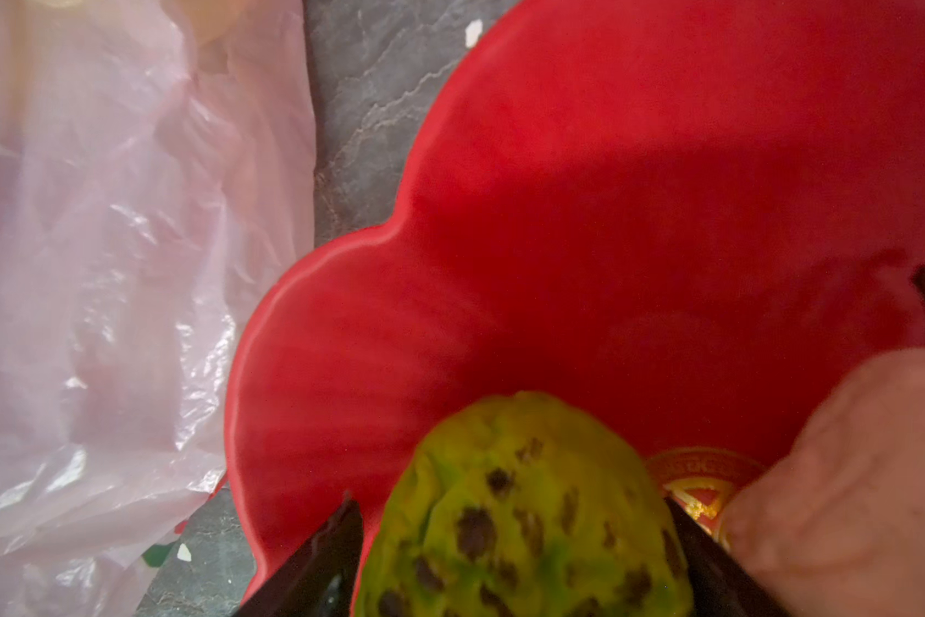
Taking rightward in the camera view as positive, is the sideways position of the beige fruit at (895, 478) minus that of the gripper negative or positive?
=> Positive.
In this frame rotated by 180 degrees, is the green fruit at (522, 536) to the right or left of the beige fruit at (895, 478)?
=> Right.
